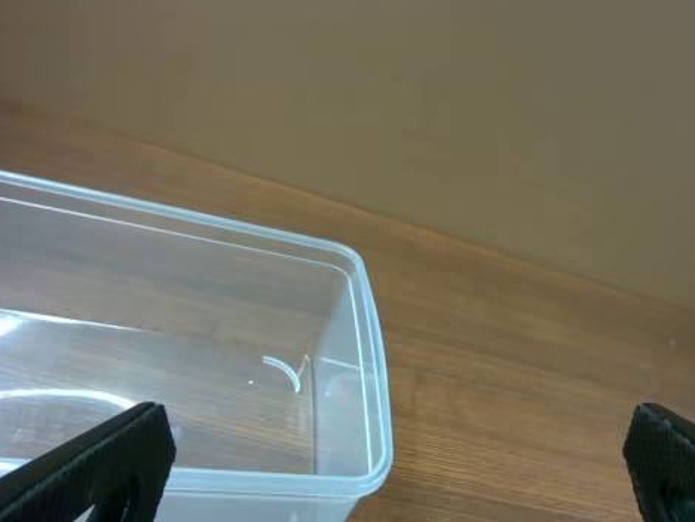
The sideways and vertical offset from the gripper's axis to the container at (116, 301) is 21.6 centimeters to the left and 11.6 centimeters down.
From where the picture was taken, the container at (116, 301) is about 35.8 centimeters away.
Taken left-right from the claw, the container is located 21.6 centimeters to the left.
